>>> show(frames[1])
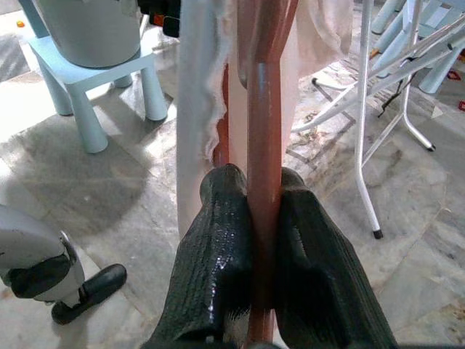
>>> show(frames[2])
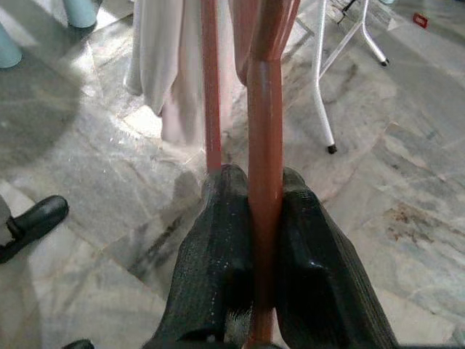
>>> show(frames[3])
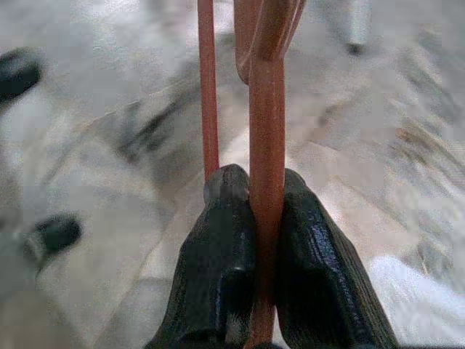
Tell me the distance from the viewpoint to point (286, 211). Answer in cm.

6.9 centimetres

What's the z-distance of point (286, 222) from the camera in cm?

6.7 centimetres

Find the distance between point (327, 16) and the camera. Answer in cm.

82.2 centimetres

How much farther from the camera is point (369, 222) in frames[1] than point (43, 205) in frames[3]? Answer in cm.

38.2 centimetres

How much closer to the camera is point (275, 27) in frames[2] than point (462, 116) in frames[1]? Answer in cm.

127.3 centimetres

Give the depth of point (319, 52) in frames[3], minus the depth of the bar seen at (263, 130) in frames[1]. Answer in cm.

74.3 centimetres

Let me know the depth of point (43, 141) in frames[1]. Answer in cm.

100.1 centimetres

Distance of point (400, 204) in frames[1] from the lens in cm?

101.8 centimetres

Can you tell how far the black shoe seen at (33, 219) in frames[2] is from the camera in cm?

64.5 centimetres

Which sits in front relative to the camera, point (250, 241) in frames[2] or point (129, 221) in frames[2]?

point (250, 241) in frames[2]

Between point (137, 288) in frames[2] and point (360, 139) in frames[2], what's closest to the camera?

point (137, 288) in frames[2]

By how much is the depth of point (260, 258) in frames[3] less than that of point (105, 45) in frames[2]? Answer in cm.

83.9 centimetres

